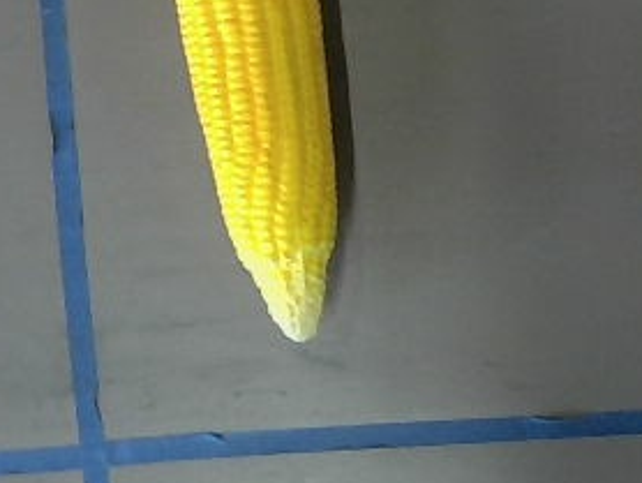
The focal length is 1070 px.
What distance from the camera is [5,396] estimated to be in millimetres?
449

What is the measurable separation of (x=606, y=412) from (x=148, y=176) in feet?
0.67

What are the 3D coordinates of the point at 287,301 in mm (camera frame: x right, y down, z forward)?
(-12, 22, 399)

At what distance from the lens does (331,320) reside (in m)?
0.43

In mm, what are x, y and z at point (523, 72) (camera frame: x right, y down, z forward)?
(79, -66, 410)

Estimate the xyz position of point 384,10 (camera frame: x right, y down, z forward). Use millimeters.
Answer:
(25, -91, 415)

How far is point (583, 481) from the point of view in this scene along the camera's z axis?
0.42 m

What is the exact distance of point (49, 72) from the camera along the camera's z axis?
1.425 ft

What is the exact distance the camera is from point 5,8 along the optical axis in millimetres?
434

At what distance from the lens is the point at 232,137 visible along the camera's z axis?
1.267ft

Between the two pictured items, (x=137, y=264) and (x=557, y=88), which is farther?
(x=137, y=264)

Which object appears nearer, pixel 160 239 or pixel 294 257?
pixel 294 257

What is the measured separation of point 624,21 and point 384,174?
0.11 m

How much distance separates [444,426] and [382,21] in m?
0.16

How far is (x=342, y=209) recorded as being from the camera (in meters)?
0.42

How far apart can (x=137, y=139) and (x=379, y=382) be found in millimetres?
137

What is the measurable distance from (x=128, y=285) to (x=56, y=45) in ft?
0.33

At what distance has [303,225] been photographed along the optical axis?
39.0 cm

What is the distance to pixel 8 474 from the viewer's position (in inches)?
17.79

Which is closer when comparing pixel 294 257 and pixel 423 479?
pixel 294 257

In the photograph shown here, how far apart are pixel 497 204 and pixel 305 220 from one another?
7.9 centimetres
